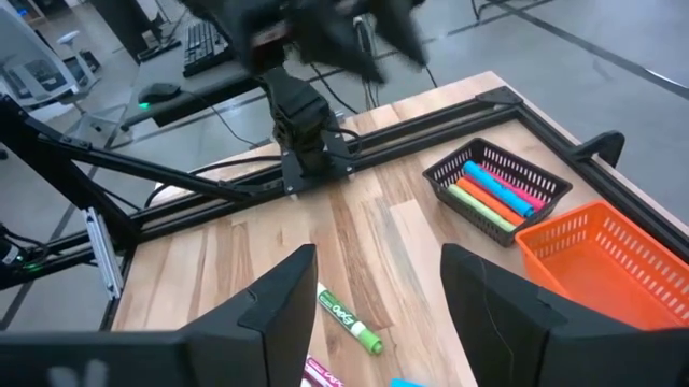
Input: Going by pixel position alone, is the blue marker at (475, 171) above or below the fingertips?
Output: above
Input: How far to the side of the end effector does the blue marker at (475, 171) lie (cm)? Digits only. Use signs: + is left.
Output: -17.9
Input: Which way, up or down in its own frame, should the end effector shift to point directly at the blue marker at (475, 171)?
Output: down
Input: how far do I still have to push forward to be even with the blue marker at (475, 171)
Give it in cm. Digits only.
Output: 39.8
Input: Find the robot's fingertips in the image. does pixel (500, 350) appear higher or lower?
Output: lower
